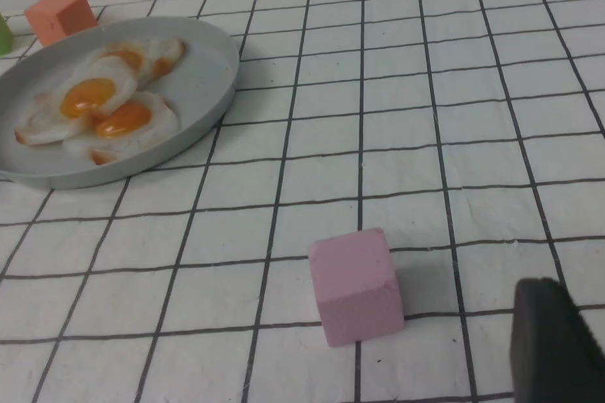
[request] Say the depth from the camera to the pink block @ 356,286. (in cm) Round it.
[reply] about 24 centimetres
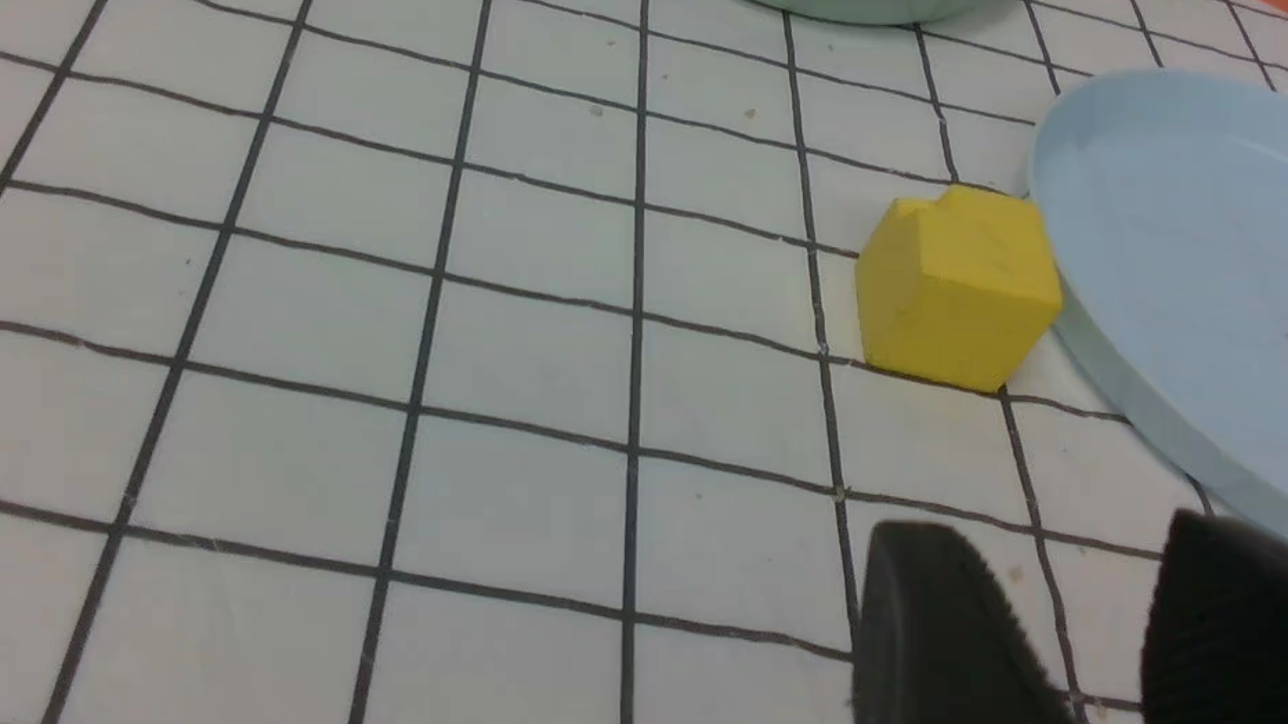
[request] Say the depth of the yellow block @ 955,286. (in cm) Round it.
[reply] about 30 centimetres
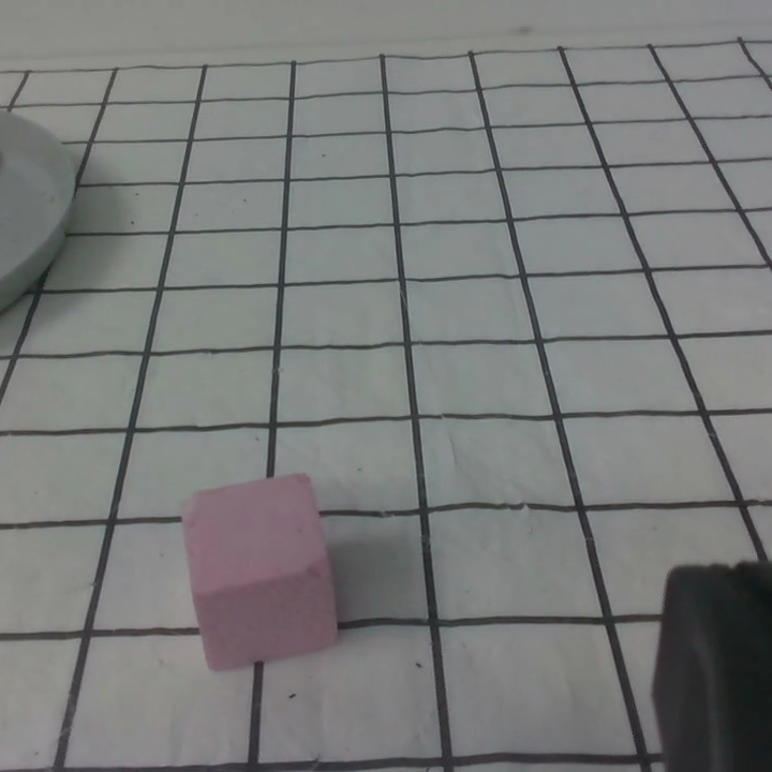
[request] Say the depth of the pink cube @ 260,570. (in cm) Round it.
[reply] about 24 centimetres
